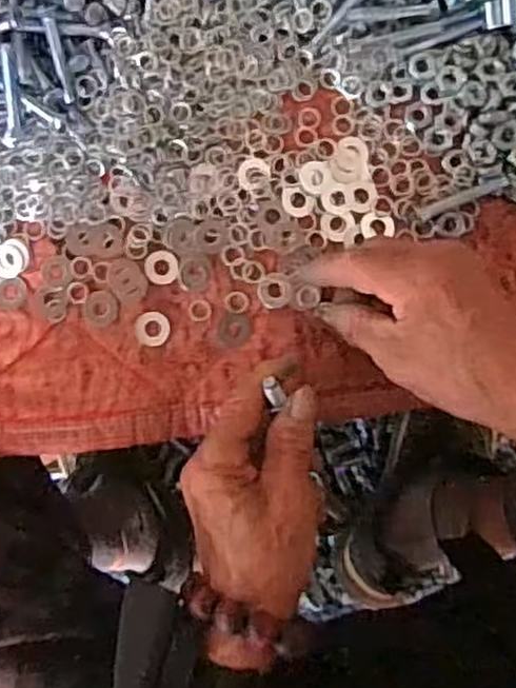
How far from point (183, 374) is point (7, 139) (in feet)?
0.59

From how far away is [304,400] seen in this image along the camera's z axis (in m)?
0.44

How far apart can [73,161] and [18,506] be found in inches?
8.18

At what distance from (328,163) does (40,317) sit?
0.20m

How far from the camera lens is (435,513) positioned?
2.395 feet

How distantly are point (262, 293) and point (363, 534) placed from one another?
1.175 ft

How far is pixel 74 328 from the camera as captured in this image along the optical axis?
1.561ft

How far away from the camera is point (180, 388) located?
480 millimetres

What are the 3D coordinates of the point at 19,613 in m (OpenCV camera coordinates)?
(-0.133, 0.148, 0.436)

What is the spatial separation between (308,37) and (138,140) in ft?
0.40

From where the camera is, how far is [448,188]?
48.8 cm

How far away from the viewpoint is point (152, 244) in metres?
0.48

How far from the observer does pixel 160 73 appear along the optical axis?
0.46m

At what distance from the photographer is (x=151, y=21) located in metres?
0.45

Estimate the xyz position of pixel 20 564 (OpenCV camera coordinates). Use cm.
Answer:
(-13.5, 12.3, 44.4)

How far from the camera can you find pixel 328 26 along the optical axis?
473mm

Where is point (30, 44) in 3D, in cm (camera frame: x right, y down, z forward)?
(-13.6, -17.9, 44.0)

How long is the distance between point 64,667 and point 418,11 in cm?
43.3
